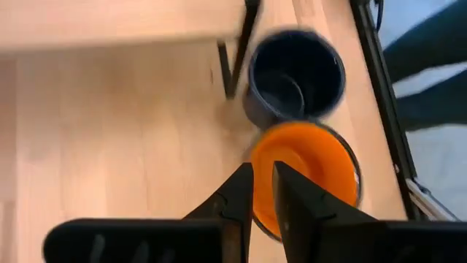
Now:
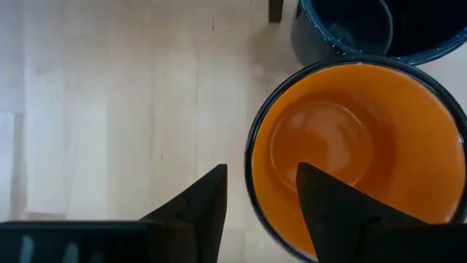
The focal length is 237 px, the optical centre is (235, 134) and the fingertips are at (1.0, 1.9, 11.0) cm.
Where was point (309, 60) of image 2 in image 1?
[259, 121]
